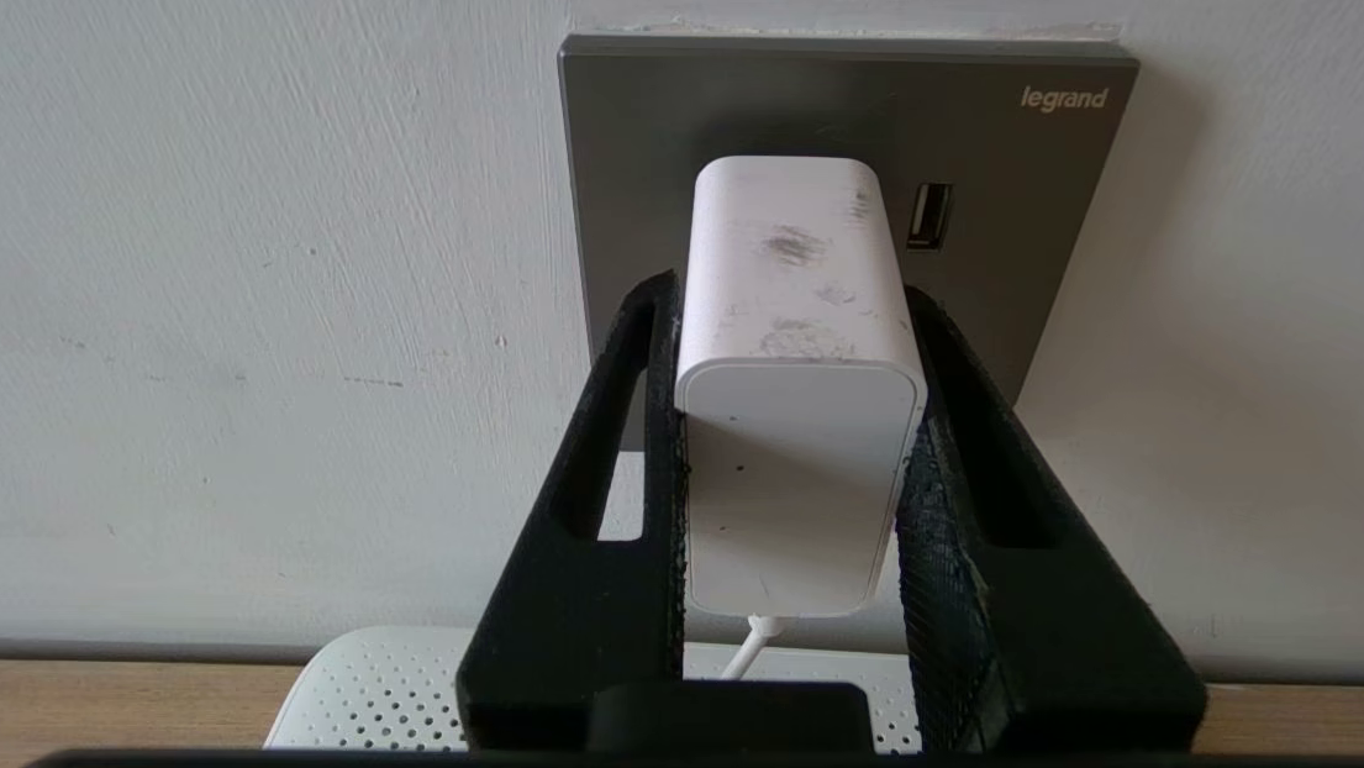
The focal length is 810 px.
Q: Tracing a straight line with your finger from the dark grey wall socket toward the white adapter, do you move left or right?
A: Left.
Q: Placing cropped thumbnails of the white adapter and the dark grey wall socket side by side in their original left-to-right order, which would be at the left end, the white adapter or the dark grey wall socket?
A: The white adapter.
Q: Sorting the white adapter and the dark grey wall socket by pixel row counted from the top, largest first, which ends up first in the list: the white adapter or the dark grey wall socket?
A: The white adapter.
